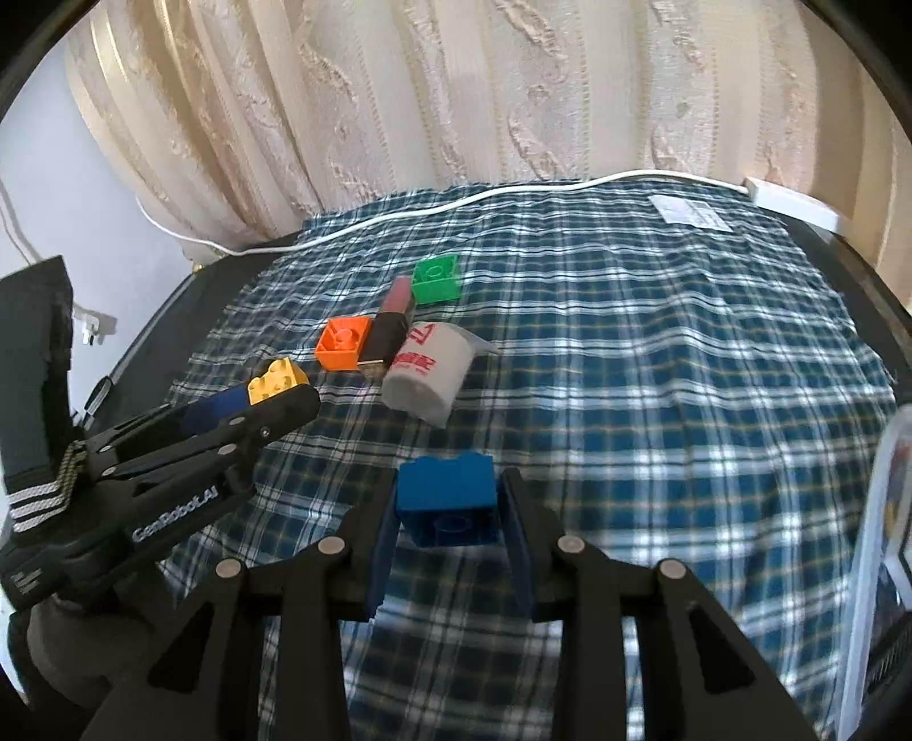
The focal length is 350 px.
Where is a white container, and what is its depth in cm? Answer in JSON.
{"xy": [426, 377], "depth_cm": 16.2}
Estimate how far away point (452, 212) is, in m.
0.358
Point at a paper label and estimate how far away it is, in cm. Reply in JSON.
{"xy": [701, 214], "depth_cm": 26.3}
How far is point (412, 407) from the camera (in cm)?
17.4
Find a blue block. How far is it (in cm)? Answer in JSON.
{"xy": [444, 500], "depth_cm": 10.2}
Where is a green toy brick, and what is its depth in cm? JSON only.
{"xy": [435, 279], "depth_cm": 24.5}
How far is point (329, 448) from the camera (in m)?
0.191
